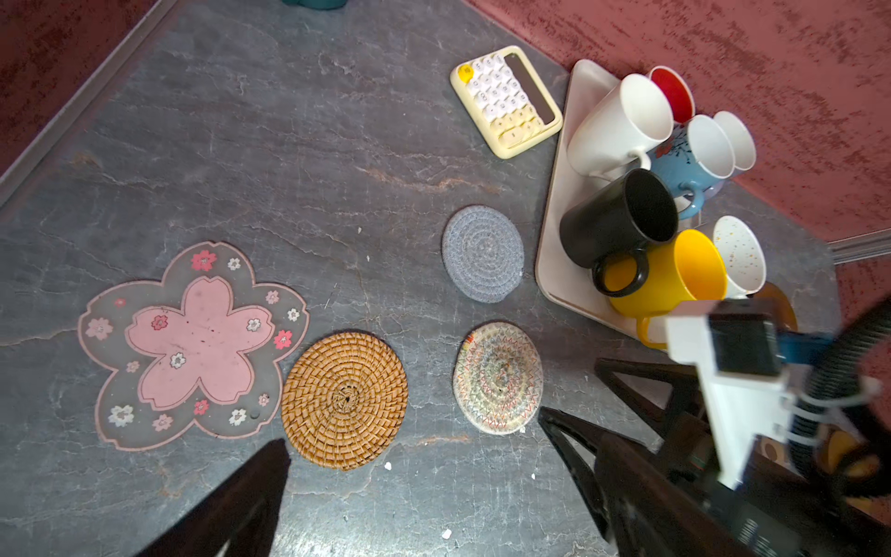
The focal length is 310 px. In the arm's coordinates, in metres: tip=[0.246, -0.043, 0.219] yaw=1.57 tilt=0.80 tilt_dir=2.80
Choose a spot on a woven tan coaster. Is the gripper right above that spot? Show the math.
Woven tan coaster: at (345, 399)
Going straight down, the gripper lands at: (362, 401)
Error right in the image ≈ -0.016 m
Error up in the image ≈ 0.001 m
Image right, in the arm's axes = (cos(yaw), sin(yaw)) = (cos(1.57), sin(1.57)) = (0.001, 1.000)
Image up, in the arm's axes = (-sin(yaw), cos(yaw)) = (-1.000, 0.001)
Move = error right × image right + error up × image up = -0.016 × (0.001, 1.000) + 0.001 × (-1.000, 0.001) = (-0.001, -0.016) m
New position = tip + move = (0.246, -0.043) + (-0.001, -0.016) = (0.245, -0.059) m
Length of the move = √((-0.001)² + (-0.016)²) = 0.016 m
Lined up (within 0.02 m)? 0.016 < 0.02, so yes
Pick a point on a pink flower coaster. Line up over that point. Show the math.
Pink flower coaster: at (193, 337)
Going straight down, the gripper lands at: (362, 401)
Error right in the image ≈ -0.138 m
Error up in the image ≈ 0.049 m
Image right, in the arm's axes = (cos(yaw), sin(yaw)) = (cos(1.57), sin(1.57)) = (0.001, 1.000)
Image up, in the arm's axes = (-sin(yaw), cos(yaw)) = (-1.000, 0.001)
Move = error right × image right + error up × image up = -0.138 × (0.001, 1.000) + 0.049 × (-1.000, 0.001) = (-0.049, -0.138) m
New position = tip + move = (0.246, -0.043) + (-0.049, -0.138) = (0.197, -0.181) m
Length of the move = √((-0.049)² + (-0.138)²) = 0.146 m
Already lined up (within 0.02 m)? 0.146 ≥ 0.02, so no
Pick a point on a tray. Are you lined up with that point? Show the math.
Tray: at (564, 281)
Going straight down, the gripper lands at: (362, 401)
Error right in the image ≈ 0.239 m
Error up in the image ≈ 0.125 m
Image right, in the arm's axes = (cos(yaw), sin(yaw)) = (cos(1.57), sin(1.57)) = (0.001, 1.000)
Image up, in the arm's axes = (-sin(yaw), cos(yaw)) = (-1.000, 0.001)
Move = error right × image right + error up × image up = 0.239 × (0.001, 1.000) + 0.125 × (-1.000, 0.001) = (-0.125, 0.239) m
New position = tip + move = (0.246, -0.043) + (-0.125, 0.239) = (0.121, 0.196) m
Length of the move = √((-0.125)² + 0.239²) = 0.270 m
Lined up (within 0.02 m)? 0.270 ≥ 0.02, so no
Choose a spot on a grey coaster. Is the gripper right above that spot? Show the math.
Grey coaster: at (481, 238)
Going straight down, the gripper lands at: (362, 401)
Error right in the image ≈ 0.122 m
Error up in the image ≈ 0.162 m
Image right, in the arm's axes = (cos(yaw), sin(yaw)) = (cos(1.57), sin(1.57)) = (0.001, 1.000)
Image up, in the arm's axes = (-sin(yaw), cos(yaw)) = (-1.000, 0.001)
Move = error right × image right + error up × image up = 0.122 × (0.001, 1.000) + 0.162 × (-1.000, 0.001) = (-0.162, 0.122) m
New position = tip + move = (0.246, -0.043) + (-0.162, 0.122) = (0.084, 0.079) m
Length of the move = √((-0.162)² + 0.122²) = 0.203 m
Lined up (within 0.02 m)? 0.203 ≥ 0.02, so no
